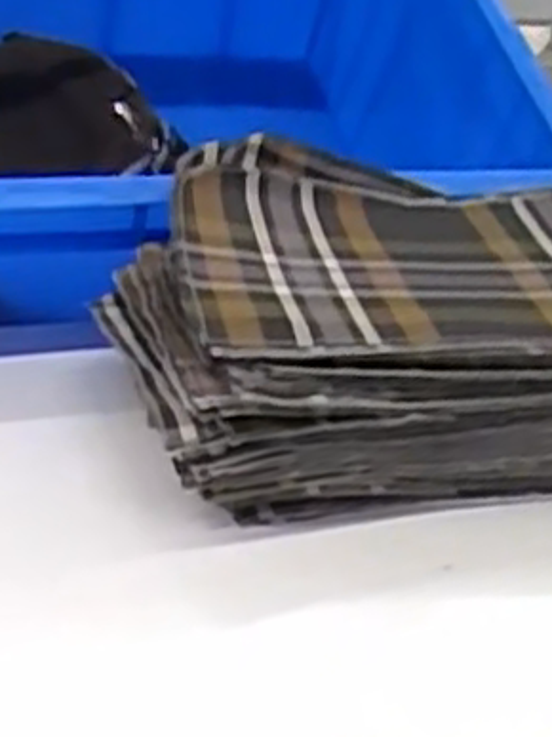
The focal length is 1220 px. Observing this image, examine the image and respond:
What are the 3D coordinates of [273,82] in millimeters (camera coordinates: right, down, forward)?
(-1, -223, 993)

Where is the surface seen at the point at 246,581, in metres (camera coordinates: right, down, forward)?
(-0.011, 0.080, 0.456)

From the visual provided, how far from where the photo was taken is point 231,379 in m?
0.467

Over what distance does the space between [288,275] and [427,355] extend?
0.077 m

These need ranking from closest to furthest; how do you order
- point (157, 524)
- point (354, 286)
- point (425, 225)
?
point (157, 524), point (354, 286), point (425, 225)

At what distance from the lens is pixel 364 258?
550mm

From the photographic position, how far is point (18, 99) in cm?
75.4

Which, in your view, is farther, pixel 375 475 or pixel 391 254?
pixel 391 254

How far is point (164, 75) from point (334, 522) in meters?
0.569

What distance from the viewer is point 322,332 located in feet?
1.594

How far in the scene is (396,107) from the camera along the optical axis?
0.892 m

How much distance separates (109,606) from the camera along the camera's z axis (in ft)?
1.458

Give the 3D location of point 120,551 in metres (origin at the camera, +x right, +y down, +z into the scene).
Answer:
(-0.058, 0.068, 0.462)

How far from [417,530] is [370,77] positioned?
52.0 cm

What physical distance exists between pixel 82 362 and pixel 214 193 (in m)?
0.101

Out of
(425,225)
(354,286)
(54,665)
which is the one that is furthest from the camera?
(425,225)

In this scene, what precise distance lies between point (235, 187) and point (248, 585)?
0.206 meters

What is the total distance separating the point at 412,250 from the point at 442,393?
104mm

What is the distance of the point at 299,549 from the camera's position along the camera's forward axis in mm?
472

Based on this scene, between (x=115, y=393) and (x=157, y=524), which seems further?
(x=115, y=393)

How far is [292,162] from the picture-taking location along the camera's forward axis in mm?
604

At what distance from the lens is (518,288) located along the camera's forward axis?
0.542 metres
